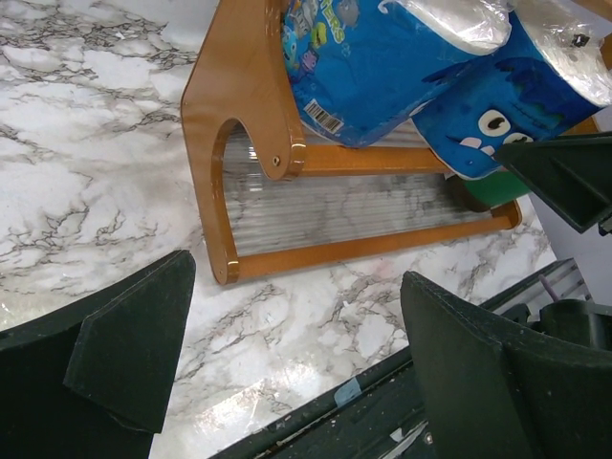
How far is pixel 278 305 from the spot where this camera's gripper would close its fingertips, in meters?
0.23

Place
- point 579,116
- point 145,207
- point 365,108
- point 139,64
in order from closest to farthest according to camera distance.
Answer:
point 365,108
point 579,116
point 145,207
point 139,64

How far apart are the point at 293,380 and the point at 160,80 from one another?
32.5cm

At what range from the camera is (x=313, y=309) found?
0.39 meters

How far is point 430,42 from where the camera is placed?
0.578ft

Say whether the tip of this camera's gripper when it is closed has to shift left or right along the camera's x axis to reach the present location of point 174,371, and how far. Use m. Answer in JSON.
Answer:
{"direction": "left", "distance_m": 0.040}

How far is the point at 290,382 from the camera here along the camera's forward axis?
353mm

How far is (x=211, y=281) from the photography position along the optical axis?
0.34 metres

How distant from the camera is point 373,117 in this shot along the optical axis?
0.23m

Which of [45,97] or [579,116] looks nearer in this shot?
[579,116]

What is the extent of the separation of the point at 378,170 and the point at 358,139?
3.3cm

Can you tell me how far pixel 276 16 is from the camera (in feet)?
0.73

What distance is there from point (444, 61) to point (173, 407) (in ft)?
1.01

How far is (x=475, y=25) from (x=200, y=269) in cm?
27.6

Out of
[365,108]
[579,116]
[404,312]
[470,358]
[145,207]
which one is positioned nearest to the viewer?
[470,358]

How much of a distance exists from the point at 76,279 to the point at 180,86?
21.8 centimetres

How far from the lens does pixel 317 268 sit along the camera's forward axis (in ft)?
1.34

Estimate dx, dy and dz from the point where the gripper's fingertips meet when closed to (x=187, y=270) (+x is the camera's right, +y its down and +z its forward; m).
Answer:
(-0.041, -0.005, -0.002)

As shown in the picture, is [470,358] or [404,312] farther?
[404,312]

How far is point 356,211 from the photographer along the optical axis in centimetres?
46.0

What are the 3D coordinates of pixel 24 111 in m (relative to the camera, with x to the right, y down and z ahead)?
(-0.234, -0.101, 0.305)

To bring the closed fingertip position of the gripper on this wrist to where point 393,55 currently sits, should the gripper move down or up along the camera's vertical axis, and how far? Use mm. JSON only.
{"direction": "up", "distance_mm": 108}

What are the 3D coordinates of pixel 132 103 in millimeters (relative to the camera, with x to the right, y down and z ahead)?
(-168, -124, 355)

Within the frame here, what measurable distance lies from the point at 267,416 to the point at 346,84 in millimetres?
282

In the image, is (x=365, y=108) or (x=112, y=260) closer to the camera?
(x=365, y=108)

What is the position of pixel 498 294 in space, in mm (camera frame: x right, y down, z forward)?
(286, 90, 560)

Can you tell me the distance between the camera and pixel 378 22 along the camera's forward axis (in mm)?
176
